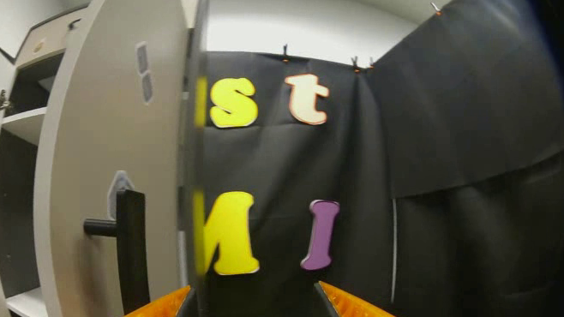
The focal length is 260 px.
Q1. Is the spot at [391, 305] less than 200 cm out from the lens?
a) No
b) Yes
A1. b) Yes

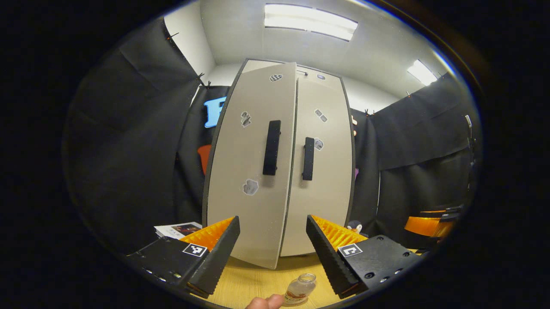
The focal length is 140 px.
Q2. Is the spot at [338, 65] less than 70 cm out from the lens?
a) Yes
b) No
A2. b) No

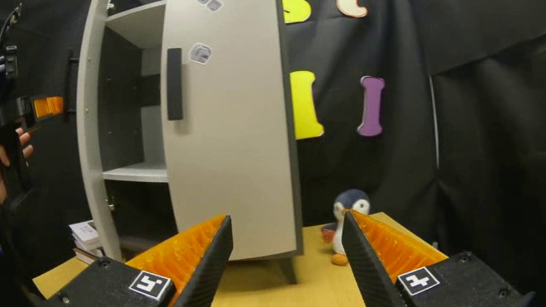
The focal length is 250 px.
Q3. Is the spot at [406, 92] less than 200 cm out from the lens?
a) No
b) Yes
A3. b) Yes

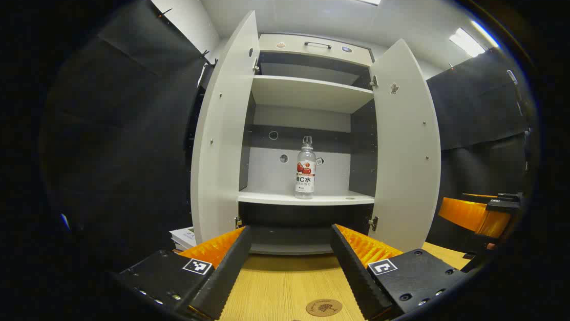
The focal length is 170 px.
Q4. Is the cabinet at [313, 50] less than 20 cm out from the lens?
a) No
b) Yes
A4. a) No

